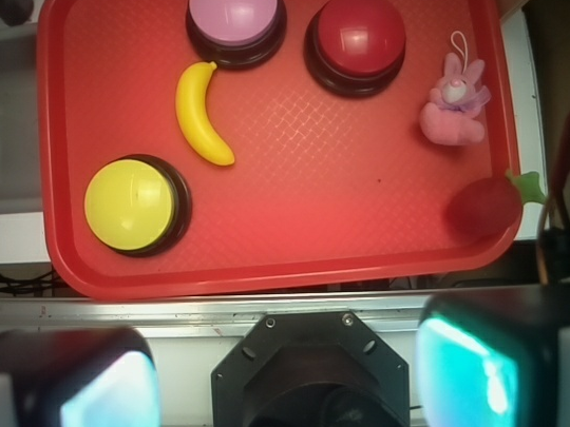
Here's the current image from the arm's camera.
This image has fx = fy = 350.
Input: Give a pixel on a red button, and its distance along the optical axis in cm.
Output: (x=357, y=39), 27.1 cm
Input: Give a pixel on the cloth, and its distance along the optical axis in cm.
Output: Not found
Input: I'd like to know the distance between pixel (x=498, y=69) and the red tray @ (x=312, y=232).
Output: About 21.7 cm
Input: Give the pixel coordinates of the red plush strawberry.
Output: (x=487, y=208)
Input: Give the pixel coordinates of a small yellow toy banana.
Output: (x=204, y=113)
